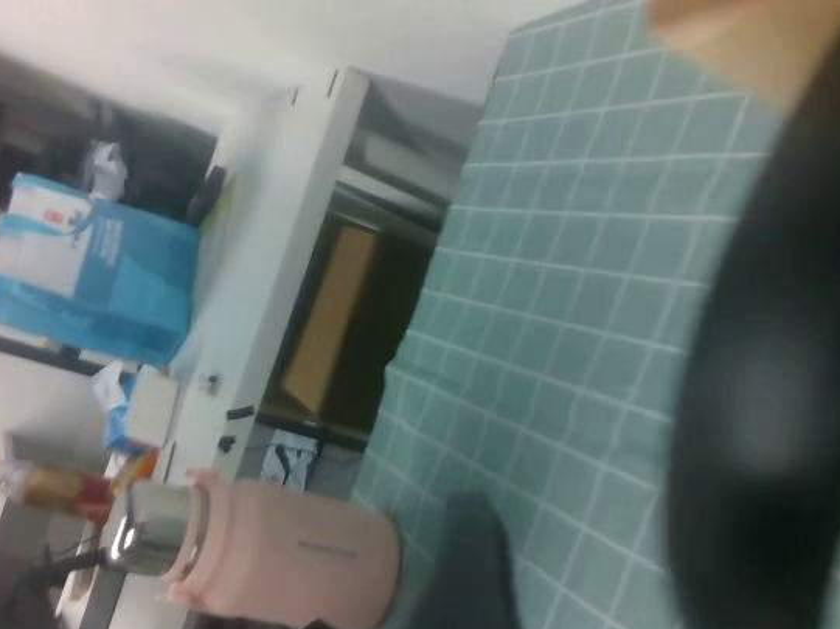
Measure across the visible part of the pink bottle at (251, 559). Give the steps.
Physical size ≈ 10.8 cm
Edges: (242, 616), (265, 483)
Apparent size = √((265 − 242)² + (616 − 483)²) = 135 px
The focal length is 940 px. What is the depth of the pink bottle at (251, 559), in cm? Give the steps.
Distance from the camera = focal length × physical size / apparent size = 940 × 10.8 / 135 = 75.2 cm
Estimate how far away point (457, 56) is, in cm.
109.9
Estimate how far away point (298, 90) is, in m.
1.447
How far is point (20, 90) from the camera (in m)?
2.135
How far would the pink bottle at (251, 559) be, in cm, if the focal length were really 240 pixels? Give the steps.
Distance from the camera = focal length × physical size / apparent size = 240 × 10.8 / 135 = 19.2 cm
